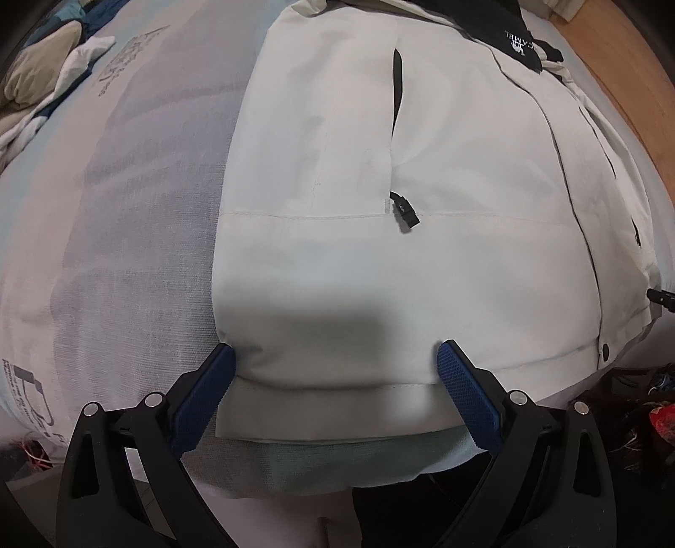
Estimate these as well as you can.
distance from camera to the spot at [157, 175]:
5 inches.
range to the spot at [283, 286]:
4 inches.
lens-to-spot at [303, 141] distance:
5 inches.
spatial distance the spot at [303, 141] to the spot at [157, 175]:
4 inches.
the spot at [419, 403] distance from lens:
4 inches.
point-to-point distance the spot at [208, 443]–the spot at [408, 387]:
4 inches.
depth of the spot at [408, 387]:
4 inches.
